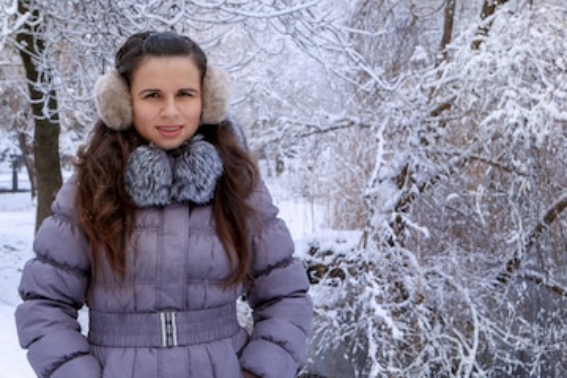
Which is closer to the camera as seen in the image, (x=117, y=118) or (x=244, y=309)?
(x=117, y=118)

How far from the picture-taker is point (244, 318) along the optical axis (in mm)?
7865

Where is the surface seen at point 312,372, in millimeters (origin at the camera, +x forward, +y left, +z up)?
(8594, -273, -1710)

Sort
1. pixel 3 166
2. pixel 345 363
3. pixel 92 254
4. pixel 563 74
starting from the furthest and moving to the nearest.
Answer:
pixel 3 166 > pixel 345 363 > pixel 563 74 > pixel 92 254

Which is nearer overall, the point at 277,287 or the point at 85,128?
the point at 277,287

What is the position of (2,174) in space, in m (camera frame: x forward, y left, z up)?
(32.79, 10.00, 0.54)

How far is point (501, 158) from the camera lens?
754cm

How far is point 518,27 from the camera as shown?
24.0 feet

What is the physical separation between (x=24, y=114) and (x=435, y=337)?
12.5m

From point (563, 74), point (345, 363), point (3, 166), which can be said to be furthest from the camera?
point (3, 166)

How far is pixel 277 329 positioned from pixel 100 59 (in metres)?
6.09

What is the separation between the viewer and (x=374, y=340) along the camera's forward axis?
738 centimetres

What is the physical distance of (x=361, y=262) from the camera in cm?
780

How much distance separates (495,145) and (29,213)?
1403 centimetres

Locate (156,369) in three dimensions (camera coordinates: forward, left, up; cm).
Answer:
(218, 30, -42)

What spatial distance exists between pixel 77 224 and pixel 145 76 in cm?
42

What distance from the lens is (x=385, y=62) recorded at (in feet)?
30.2

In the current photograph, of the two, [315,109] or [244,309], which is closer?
[244,309]

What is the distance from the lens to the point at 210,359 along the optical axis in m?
2.23

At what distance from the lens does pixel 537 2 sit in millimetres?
7742

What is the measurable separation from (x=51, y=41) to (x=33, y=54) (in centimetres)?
94

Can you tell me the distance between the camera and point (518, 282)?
26.4ft

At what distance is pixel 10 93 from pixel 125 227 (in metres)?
15.8
